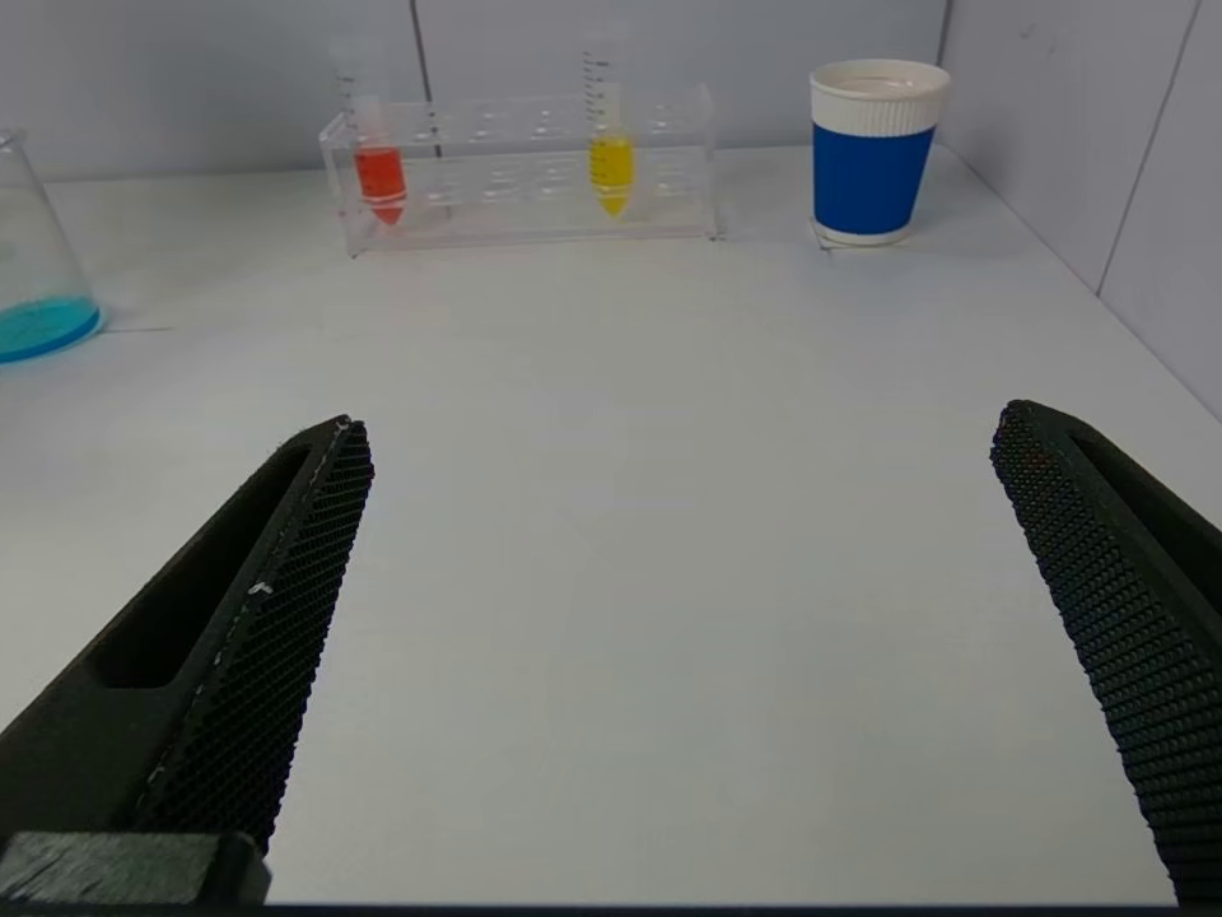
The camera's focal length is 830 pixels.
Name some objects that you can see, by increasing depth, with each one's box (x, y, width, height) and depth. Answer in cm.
blue paper cup: [810, 60, 140, 186], 44.7 cm
test tube: [582, 23, 53, 195], 50.2 cm
test tube: [331, 37, 75, 188], 50.4 cm
clear test tube rack: [320, 85, 399, 172], 62.9 cm

